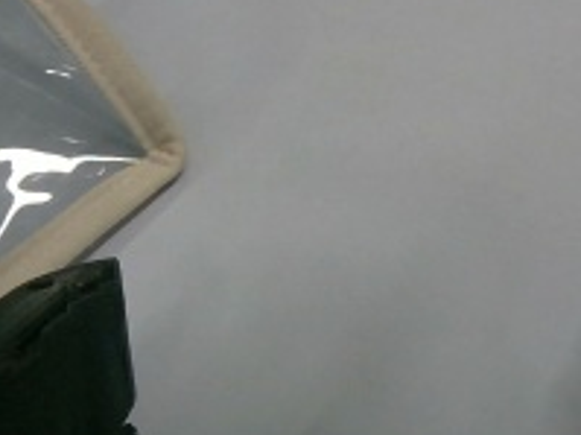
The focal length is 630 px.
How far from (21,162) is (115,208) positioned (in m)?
0.031

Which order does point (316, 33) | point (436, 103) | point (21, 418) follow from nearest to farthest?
point (21, 418) < point (436, 103) < point (316, 33)

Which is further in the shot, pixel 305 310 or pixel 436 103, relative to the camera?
pixel 436 103

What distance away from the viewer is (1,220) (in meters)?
0.161

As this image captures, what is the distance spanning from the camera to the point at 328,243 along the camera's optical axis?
15.5 cm

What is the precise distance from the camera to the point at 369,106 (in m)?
0.184

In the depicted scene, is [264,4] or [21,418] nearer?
[21,418]

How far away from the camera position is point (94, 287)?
0.284 ft

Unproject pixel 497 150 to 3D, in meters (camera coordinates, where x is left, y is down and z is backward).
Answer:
(-0.058, -0.019, -0.171)

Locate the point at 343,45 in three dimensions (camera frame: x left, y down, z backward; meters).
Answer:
(-0.017, -0.054, -0.201)

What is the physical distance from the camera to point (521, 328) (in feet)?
0.451

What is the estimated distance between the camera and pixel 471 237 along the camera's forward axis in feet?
0.503

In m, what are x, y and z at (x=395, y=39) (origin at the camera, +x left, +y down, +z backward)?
(-0.034, -0.056, -0.202)

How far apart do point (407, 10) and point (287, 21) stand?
0.131 feet

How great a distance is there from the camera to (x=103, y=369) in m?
0.086

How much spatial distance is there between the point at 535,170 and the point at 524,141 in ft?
0.036

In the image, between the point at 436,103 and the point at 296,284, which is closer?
the point at 296,284

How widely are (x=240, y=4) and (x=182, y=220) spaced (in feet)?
0.293

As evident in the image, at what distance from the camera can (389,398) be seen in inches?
5.10

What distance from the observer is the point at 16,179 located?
169mm

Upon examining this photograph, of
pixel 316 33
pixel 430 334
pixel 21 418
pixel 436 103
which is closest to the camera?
pixel 21 418

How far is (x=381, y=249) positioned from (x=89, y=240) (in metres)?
0.069

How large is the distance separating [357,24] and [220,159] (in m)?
0.070
